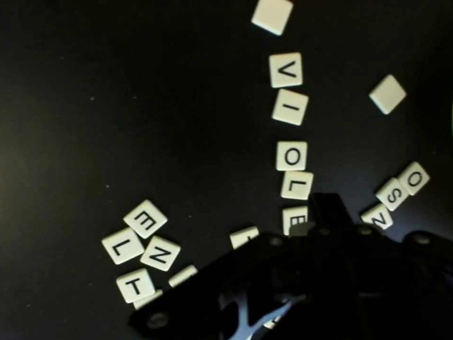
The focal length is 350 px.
grip width for the partly hidden tile at column 122, row 245 = 2 centimeters
estimated depth of the partly hidden tile at column 122, row 245 = 22 centimeters
